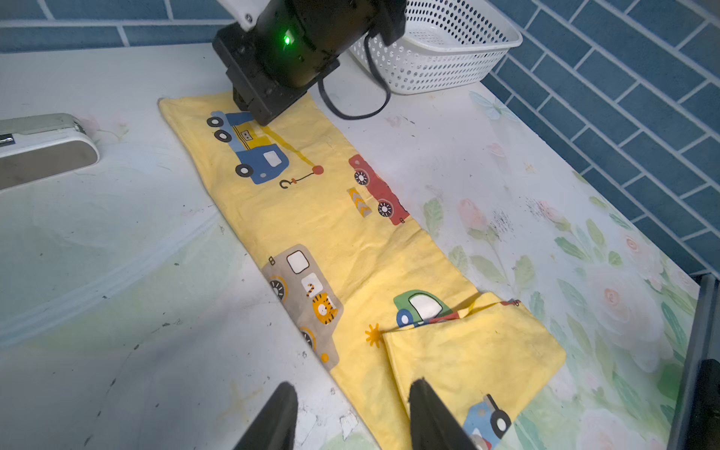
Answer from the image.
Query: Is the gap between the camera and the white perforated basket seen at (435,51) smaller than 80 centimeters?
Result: yep
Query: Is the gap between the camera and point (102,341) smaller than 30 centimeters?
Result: yep
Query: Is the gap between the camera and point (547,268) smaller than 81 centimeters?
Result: yep
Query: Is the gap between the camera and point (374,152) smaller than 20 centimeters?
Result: nope
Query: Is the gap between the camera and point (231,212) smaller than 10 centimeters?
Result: nope
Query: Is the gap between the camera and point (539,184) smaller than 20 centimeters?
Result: nope
